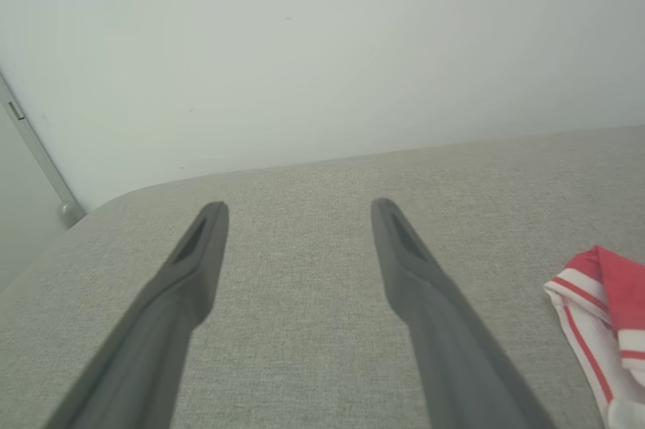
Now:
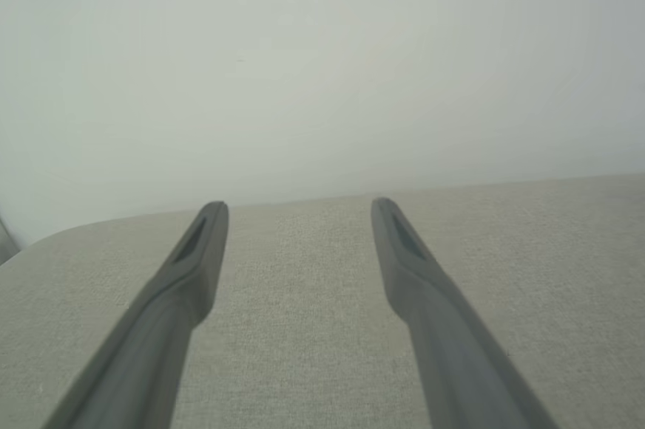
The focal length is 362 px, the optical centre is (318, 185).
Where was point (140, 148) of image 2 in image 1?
[192, 114]
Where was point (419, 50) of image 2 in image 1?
out of view
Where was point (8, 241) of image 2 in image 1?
[76, 207]
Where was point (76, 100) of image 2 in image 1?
[130, 69]
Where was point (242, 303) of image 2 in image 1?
[304, 247]
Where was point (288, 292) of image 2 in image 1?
[349, 237]
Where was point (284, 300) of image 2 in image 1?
[345, 243]
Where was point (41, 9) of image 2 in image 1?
out of view
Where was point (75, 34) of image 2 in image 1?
[126, 2]
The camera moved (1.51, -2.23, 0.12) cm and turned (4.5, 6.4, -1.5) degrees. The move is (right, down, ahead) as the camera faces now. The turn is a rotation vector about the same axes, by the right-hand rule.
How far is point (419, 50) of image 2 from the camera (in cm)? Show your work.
Match in image 1: out of view, so can't triangulate
Depth by eye ≈ 54.9 cm
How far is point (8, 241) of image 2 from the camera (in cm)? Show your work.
Match in image 1: (76, 207)
Lens distortion: too large to triangulate
Depth by eye ≈ 73.6 cm
